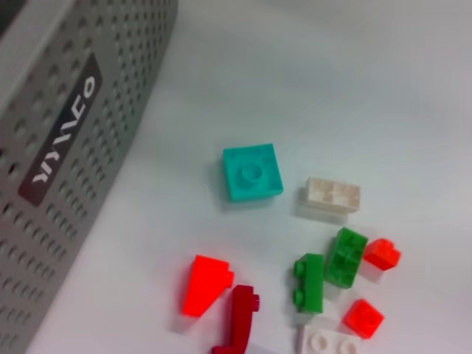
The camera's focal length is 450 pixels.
- Let me know whether the teal block at x=252, y=172 exceeds 19 millimetres in width.
- yep
